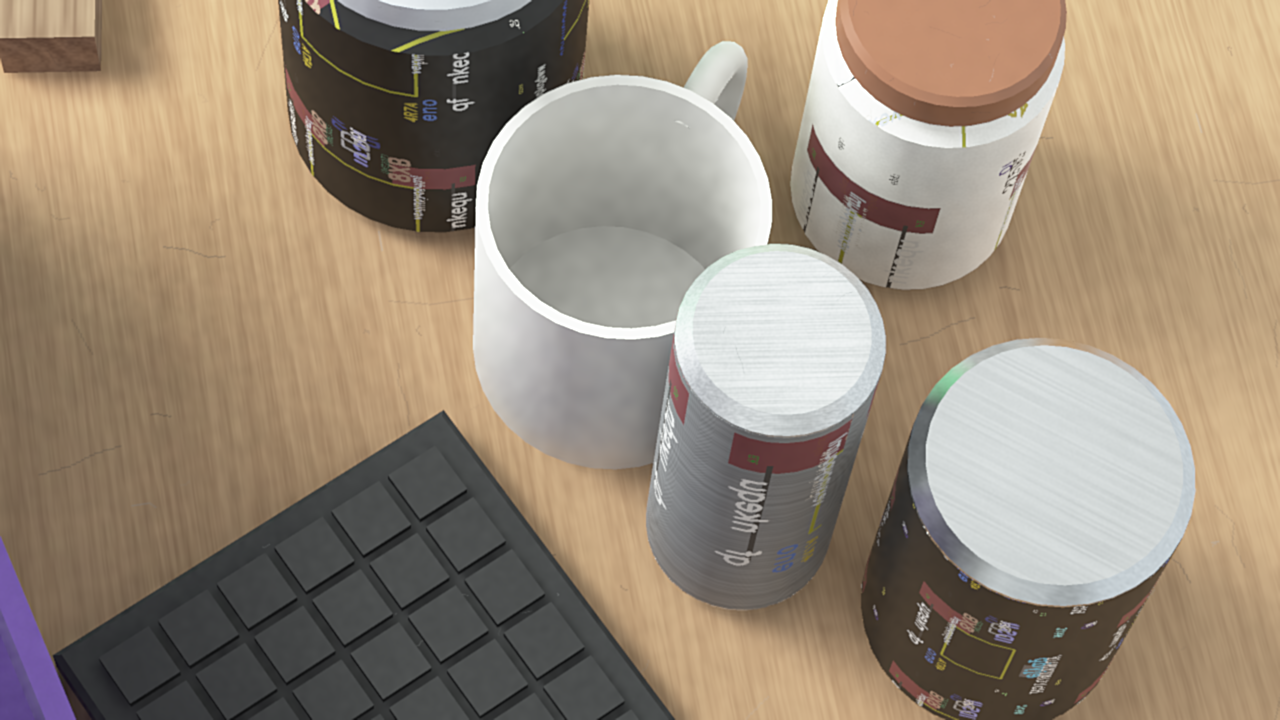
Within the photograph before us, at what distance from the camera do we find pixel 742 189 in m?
0.899

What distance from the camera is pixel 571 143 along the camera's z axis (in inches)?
36.02

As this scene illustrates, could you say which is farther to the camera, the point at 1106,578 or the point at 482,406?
the point at 482,406

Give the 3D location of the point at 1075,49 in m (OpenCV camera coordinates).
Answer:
(0.134, -0.096, 1.006)

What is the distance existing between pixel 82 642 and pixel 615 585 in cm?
15.0

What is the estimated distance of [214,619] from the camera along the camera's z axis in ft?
2.941

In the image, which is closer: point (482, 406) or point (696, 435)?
point (696, 435)

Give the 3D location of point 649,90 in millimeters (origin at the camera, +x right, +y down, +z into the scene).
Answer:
(3, -74, 891)

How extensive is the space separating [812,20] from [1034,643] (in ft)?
0.808

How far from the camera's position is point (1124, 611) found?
83.9 cm

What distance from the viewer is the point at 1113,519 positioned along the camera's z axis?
823mm

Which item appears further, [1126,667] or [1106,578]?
[1126,667]

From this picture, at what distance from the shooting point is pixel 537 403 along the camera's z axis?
2.993 feet

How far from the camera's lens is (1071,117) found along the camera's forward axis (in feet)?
3.269

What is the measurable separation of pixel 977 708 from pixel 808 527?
2.86 inches

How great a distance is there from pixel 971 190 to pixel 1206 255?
0.107 metres

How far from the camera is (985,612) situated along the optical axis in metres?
0.832
